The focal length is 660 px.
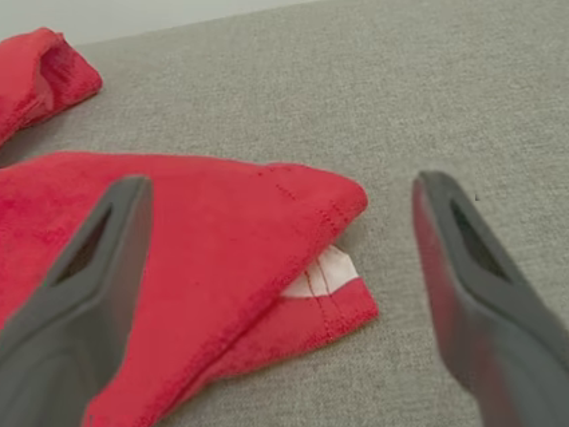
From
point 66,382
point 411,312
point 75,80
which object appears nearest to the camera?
point 66,382

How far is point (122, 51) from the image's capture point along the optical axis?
42.7 cm

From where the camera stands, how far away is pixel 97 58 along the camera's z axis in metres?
0.425

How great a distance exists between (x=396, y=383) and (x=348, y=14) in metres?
0.283

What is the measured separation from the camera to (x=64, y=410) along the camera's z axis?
0.260 ft

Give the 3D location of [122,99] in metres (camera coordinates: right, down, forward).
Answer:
(-0.087, -0.062, 0.355)

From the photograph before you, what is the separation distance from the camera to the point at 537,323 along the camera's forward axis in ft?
0.266

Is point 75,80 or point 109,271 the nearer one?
point 109,271

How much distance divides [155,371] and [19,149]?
7.08 inches

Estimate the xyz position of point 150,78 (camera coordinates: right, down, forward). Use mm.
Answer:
(-76, -78, 375)

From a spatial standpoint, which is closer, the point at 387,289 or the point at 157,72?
the point at 387,289

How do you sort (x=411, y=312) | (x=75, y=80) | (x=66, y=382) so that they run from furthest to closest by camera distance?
(x=75, y=80) → (x=411, y=312) → (x=66, y=382)

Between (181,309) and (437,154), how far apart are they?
12.6cm

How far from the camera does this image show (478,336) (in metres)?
0.084

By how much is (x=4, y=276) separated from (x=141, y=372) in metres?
0.081

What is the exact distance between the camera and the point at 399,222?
0.786 feet

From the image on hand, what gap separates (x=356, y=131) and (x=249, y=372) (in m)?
0.127

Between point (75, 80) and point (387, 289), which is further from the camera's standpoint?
point (75, 80)

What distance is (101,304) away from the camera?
3.45 inches

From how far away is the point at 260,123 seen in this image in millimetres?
309

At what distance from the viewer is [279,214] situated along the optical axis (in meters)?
0.219

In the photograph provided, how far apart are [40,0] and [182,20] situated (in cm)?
13.2

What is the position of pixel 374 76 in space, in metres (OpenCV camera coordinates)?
(0.045, -0.069, 0.325)
